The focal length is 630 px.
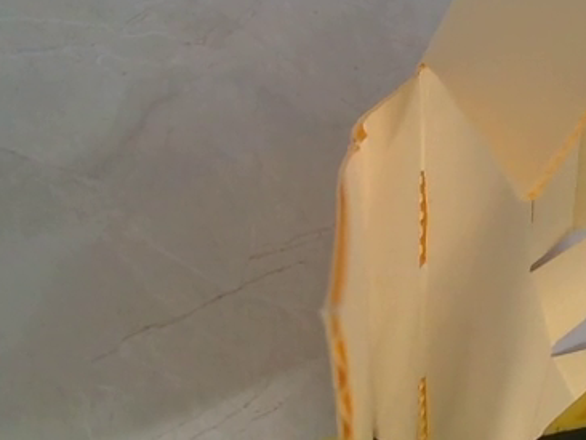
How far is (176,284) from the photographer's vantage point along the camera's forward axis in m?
0.18

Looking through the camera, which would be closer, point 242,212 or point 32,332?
point 32,332

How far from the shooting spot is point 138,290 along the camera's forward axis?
0.17 meters

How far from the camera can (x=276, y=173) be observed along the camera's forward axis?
0.693 ft

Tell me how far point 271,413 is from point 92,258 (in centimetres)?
6.7

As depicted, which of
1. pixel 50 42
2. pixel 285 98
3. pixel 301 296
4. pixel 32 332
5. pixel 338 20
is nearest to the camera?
pixel 32 332

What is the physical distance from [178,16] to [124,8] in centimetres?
1.8

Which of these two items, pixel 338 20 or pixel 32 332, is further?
pixel 338 20

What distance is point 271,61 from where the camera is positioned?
0.22m

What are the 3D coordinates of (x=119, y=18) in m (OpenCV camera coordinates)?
(-0.051, -0.060, 0.196)

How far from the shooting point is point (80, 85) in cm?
18.3

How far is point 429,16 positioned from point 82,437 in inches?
8.86

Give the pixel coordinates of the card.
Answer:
(477, 255)

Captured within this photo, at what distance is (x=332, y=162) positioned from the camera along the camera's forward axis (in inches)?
8.98

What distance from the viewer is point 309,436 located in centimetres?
19.0

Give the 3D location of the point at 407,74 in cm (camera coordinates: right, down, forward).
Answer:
(4.9, -6.2, 26.5)

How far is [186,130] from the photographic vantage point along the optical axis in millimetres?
197
